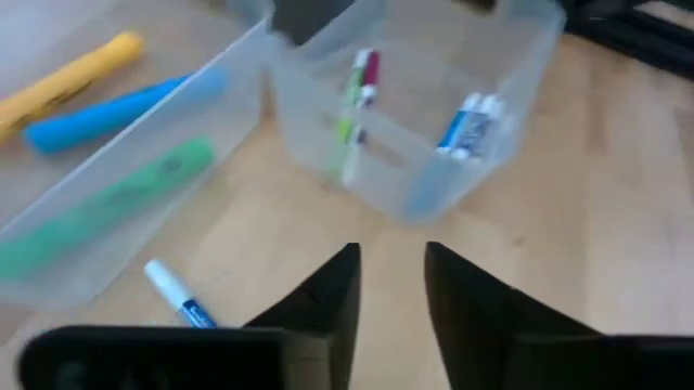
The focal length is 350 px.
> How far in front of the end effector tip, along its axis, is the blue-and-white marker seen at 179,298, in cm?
Around 5.7 centimetres to go.
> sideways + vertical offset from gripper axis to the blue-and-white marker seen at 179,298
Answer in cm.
The gripper should go 10.0 centimetres to the left and 5.7 centimetres down.
